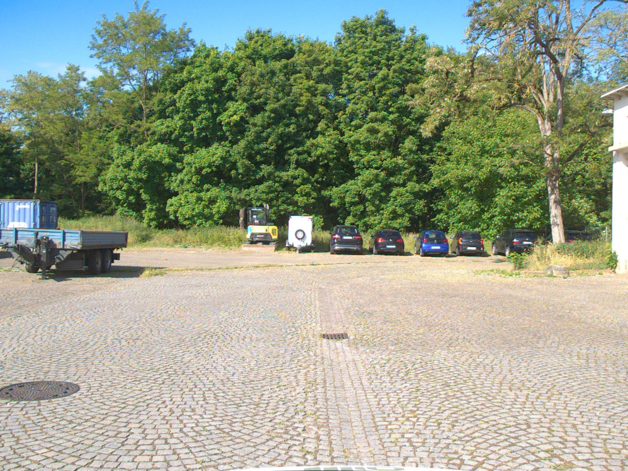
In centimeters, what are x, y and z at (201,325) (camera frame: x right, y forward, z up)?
(-181, 1025, -138)

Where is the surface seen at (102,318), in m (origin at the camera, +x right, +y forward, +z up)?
(-3.70, 11.12, -1.38)

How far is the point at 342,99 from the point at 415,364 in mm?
45862

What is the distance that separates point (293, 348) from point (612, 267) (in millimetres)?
15543

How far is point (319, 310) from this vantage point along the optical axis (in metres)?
13.2

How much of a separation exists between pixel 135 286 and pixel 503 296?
981cm

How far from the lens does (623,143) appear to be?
19.5 m

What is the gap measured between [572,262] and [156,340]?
1796 centimetres

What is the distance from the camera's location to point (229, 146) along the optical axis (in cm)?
4936

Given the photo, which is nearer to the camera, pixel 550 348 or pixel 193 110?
pixel 550 348

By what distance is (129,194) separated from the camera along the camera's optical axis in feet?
162

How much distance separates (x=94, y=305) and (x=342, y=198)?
128 ft

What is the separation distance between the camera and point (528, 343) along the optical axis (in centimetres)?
887

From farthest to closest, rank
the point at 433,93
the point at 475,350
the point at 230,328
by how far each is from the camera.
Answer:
1. the point at 433,93
2. the point at 230,328
3. the point at 475,350

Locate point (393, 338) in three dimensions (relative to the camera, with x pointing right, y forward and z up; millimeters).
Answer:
(1190, 9543, -1473)

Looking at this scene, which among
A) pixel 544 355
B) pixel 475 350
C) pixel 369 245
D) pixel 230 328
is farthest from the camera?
pixel 369 245

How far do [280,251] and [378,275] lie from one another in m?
17.4

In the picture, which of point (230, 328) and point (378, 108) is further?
point (378, 108)

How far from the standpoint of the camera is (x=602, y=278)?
18.5 meters

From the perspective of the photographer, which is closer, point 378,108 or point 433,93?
point 433,93

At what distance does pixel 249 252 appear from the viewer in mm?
37440

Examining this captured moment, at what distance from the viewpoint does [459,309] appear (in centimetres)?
1248

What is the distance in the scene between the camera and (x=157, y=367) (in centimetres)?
714
